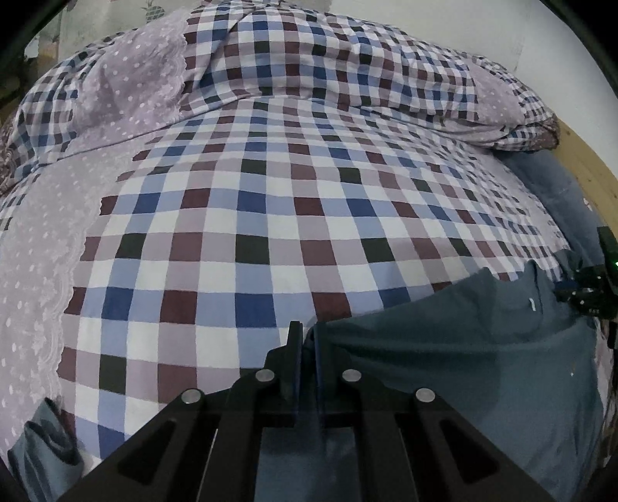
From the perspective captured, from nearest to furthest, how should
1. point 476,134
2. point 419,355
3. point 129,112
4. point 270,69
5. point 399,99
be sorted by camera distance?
point 419,355 < point 129,112 < point 270,69 < point 399,99 < point 476,134

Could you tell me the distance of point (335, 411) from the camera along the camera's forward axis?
6.7 centimetres

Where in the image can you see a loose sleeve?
[42, 443]

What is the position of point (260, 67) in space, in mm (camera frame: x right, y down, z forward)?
(-76, -335, 290)

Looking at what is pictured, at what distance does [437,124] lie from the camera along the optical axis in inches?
16.37

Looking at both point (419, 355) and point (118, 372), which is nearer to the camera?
point (118, 372)

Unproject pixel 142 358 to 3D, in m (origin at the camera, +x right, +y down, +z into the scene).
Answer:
(-0.076, 0.042, 0.085)

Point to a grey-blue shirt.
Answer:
[463, 367]

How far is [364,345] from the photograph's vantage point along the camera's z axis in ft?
0.38

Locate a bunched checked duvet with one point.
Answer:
(309, 57)

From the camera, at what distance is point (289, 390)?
2.92 inches

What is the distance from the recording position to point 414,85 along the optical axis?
1.149 ft

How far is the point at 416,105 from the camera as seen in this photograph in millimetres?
386

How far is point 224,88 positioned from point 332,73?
193 millimetres

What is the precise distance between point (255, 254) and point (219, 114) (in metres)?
0.23

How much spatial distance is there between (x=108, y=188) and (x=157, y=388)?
159 millimetres

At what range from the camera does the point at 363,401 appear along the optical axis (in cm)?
6.4

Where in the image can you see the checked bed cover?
(269, 216)

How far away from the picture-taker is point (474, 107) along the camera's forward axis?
377mm

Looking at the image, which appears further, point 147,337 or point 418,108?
point 418,108
